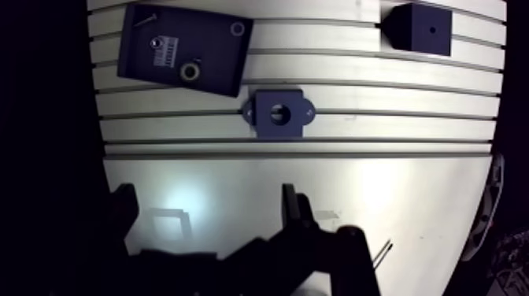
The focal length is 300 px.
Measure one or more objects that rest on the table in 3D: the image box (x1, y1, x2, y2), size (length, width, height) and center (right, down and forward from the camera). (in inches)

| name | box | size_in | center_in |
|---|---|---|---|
| dark blue block | [118, 4, 253, 97] | [8.1, 5.0, 1.3] | [-5.1, -6.3, 17.7] |
| dark blue block | [242, 90, 316, 139] | [3.8, 3.7, 0.9] | [0.9, -2.2, 19.1] |

